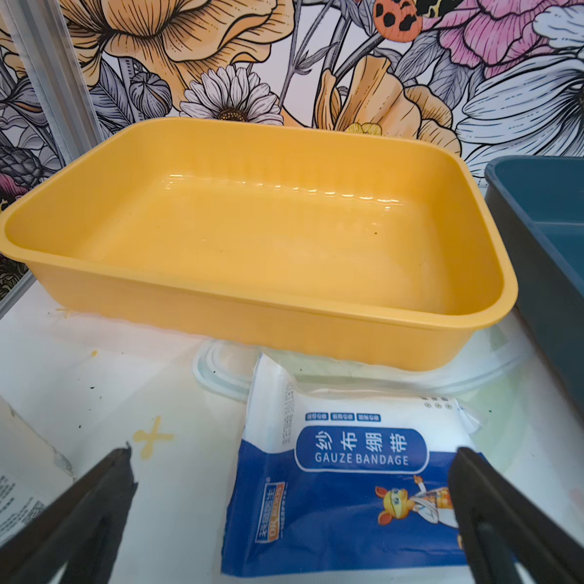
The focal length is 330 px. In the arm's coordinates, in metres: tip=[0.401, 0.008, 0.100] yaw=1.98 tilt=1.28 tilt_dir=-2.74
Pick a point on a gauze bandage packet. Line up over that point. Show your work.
Gauze bandage packet: at (344, 484)
Going straight down, the gripper lands at: (290, 529)
Error right in the picture ≈ 0.024 m
Error up in the picture ≈ 0.016 m
Picture right, in the arm's axes = (cos(yaw), sin(yaw)) = (cos(1.98), sin(1.98)) = (-0.398, 0.917)
Picture up, in the arm's axes = (-sin(yaw), cos(yaw)) = (-0.917, -0.398)
Move = error right × picture right + error up × picture up = 0.024 × (-0.398, 0.917) + 0.016 × (-0.917, -0.398) = (-0.024, 0.016) m
Target = tip + move = (0.401, 0.008) + (-0.024, 0.016) = (0.377, 0.024) m
Distance to move = √((-0.024)² + 0.016²) = 0.029 m
Lined up before the move (within 0.02 m)? 0.029 ≥ 0.02, so no
